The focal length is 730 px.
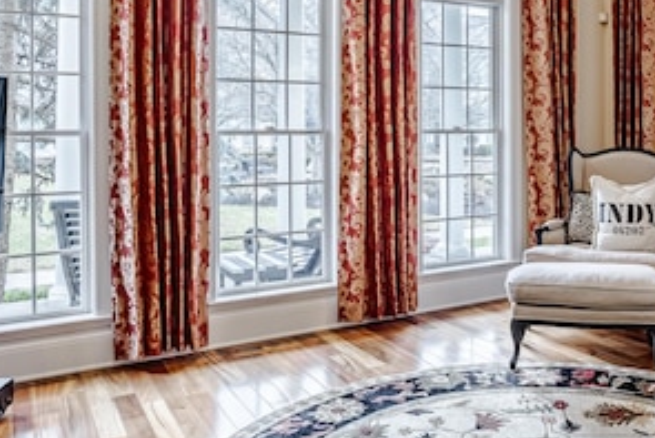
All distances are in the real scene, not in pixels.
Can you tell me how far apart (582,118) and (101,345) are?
3.48 meters

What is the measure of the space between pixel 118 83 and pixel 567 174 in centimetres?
293

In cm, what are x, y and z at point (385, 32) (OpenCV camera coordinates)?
(36, -115, 443)

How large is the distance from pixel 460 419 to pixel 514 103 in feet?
8.71

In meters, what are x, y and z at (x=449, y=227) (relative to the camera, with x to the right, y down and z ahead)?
(0.87, 0.06, 5.13)

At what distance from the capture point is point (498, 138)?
5153mm

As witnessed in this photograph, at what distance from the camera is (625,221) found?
4.05 meters

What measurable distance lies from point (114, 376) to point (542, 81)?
320 centimetres

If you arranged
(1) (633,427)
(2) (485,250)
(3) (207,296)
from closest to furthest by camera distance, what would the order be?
(1) (633,427)
(3) (207,296)
(2) (485,250)

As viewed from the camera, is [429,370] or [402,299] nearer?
[429,370]

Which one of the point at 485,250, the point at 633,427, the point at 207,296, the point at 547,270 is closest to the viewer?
the point at 633,427

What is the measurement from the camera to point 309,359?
13.3 feet

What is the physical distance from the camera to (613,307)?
342 centimetres

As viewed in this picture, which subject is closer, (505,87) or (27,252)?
(27,252)

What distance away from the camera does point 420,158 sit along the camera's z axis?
4819 mm

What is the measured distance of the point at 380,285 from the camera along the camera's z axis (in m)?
4.68

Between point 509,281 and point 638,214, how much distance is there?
1.02 m

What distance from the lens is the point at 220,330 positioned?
439 cm

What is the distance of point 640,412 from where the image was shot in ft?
9.77

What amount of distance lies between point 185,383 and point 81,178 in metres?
1.20

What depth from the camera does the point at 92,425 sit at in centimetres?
335

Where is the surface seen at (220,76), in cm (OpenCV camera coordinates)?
(-60, -83, 433)

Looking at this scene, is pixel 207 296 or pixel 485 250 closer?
pixel 207 296
